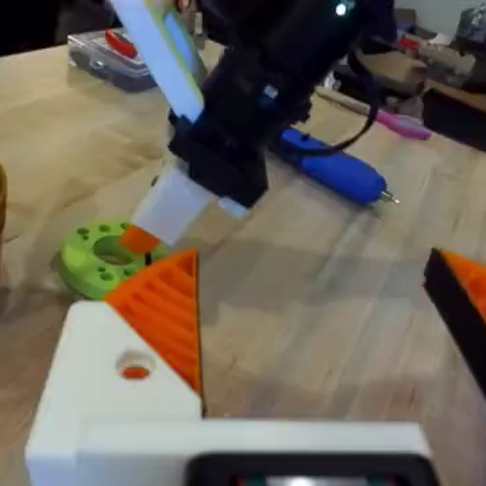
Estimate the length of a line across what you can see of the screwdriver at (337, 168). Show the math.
Real size ≈ 4.5 cm
Edge pixels: (327, 187), (345, 154)
Apparent size = √((345 − 327)² + (187 − 154)²) = 38 px
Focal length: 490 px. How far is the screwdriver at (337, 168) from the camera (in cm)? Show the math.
Distance from the camera = focal length × real size / apparent size = 490 × 4.5 / 38 = 58.0 cm
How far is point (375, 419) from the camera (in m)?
0.35
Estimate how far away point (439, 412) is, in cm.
36.8
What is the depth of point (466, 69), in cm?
177.4
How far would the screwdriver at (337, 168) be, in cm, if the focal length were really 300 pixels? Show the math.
Distance from the camera = focal length × real size / apparent size = 300 × 4.5 / 38 = 35.5 cm
